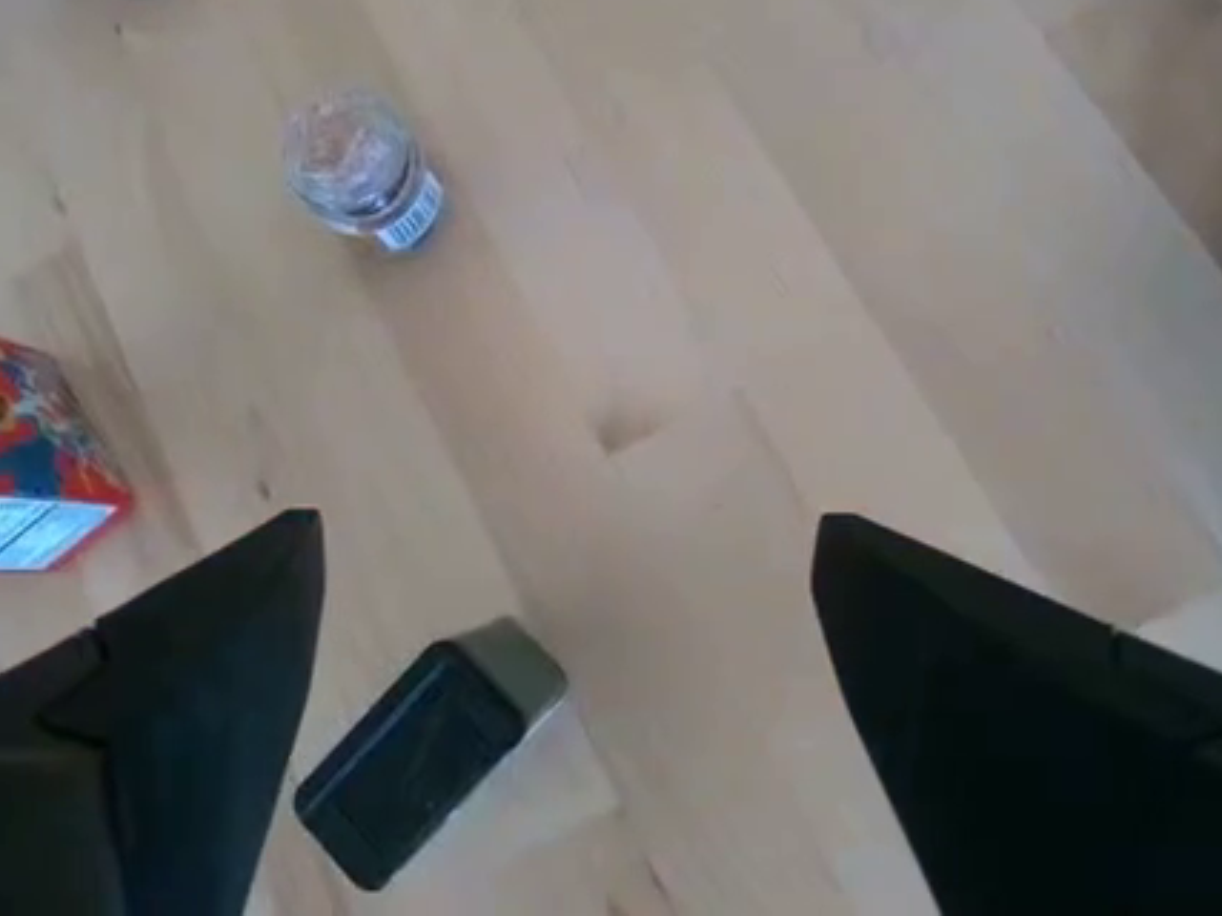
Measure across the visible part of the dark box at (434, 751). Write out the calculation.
Actual span ≈ 3.0 cm
Edge pixels: (382, 698), (473, 790)
Span in pixels = √((473 − 382)² + (790 − 698)²) = 129 px
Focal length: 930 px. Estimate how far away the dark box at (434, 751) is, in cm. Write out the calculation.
Depth = focal length × actual span / span in pixels = 930 × 3.0 / 129 = 21.6 cm
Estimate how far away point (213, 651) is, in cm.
7.3
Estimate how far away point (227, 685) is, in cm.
7.6
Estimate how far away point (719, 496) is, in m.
0.294
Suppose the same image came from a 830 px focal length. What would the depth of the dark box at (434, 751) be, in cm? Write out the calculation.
Depth = focal length × actual span / span in pixels = 830 × 3.0 / 129 = 19.3 cm
